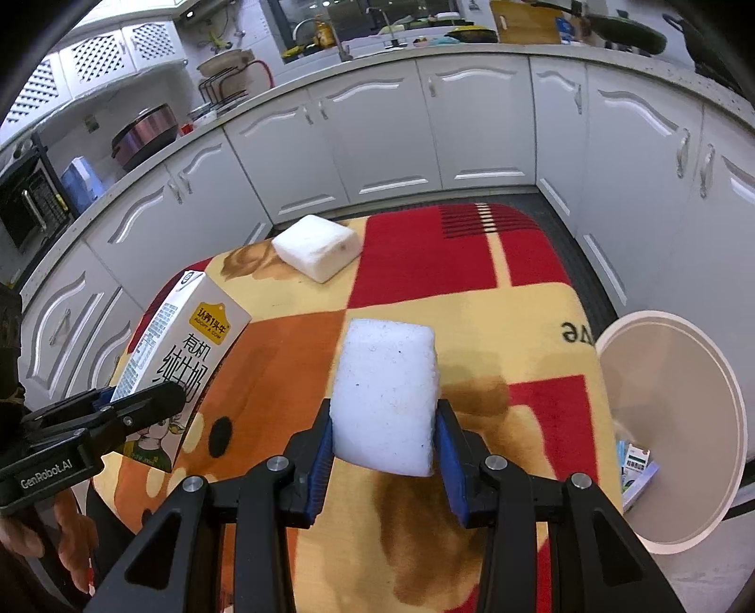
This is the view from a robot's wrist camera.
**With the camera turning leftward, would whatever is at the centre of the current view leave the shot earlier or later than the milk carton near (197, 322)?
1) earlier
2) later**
1) earlier

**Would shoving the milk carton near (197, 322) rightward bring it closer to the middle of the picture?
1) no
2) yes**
2) yes

